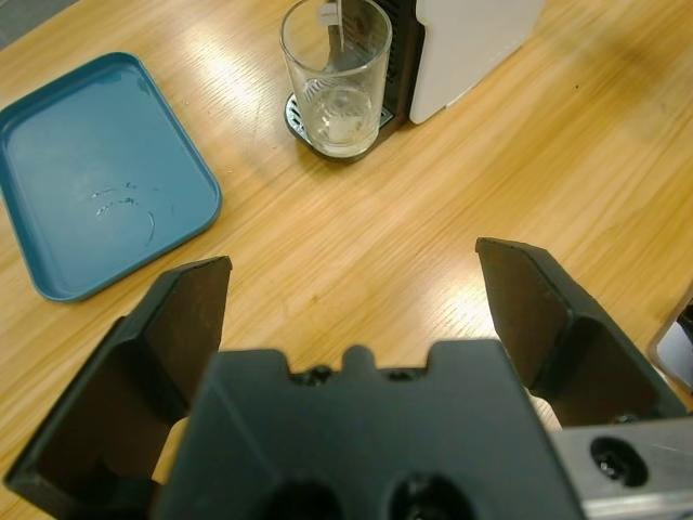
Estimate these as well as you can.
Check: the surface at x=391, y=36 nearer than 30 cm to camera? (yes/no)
yes

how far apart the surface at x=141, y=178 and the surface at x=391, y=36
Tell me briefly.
The surface at x=391, y=36 lies at a distance from the surface at x=141, y=178 of about 24.6 cm.

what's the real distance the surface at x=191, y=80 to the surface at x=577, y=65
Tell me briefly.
The estimated distance from the surface at x=577, y=65 to the surface at x=191, y=80 is 40.7 cm.

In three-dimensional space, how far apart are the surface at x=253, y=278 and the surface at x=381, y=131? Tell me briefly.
Taking depth into account, the surface at x=253, y=278 and the surface at x=381, y=131 are 17.4 cm apart.

